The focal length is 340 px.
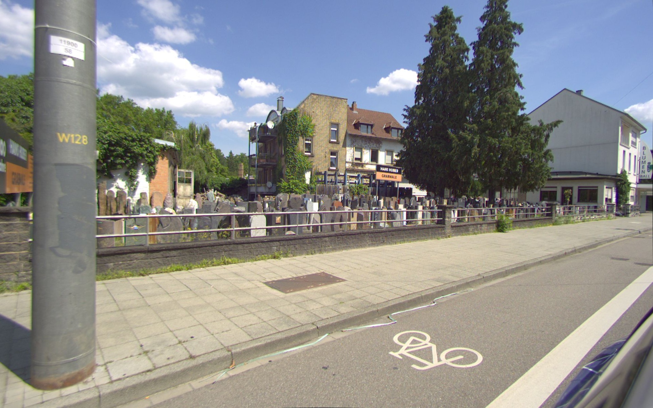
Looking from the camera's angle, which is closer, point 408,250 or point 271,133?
point 408,250

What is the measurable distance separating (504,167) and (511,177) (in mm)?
795

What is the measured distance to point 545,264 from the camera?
26.0 ft

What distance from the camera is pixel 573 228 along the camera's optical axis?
15841 mm

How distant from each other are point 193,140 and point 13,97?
32274 millimetres

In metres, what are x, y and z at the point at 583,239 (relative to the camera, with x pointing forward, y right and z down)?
(12.06, 9.32, 1.34)

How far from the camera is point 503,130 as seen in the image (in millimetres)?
22155

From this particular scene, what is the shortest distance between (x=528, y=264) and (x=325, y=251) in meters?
4.56

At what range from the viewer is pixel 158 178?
16389mm

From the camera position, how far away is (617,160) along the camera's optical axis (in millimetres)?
34796

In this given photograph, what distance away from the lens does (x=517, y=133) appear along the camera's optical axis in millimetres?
22790

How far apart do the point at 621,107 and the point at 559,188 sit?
10.0 metres

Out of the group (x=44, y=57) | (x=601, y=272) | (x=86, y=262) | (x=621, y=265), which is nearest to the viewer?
(x=44, y=57)

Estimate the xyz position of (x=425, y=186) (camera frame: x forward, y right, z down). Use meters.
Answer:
(32.93, 10.13, -1.30)

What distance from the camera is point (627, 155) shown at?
3645 cm

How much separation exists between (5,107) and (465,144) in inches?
940

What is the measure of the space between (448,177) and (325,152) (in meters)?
16.3

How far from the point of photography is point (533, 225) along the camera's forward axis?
1590 cm

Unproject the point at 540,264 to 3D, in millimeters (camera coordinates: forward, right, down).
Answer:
(7827, 5056, 1444)

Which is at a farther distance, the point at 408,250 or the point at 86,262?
the point at 408,250

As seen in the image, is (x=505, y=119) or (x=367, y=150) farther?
(x=367, y=150)

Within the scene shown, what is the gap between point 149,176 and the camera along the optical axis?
1592 centimetres

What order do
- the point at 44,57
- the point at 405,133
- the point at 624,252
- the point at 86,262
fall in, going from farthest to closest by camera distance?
the point at 405,133 > the point at 624,252 > the point at 86,262 > the point at 44,57
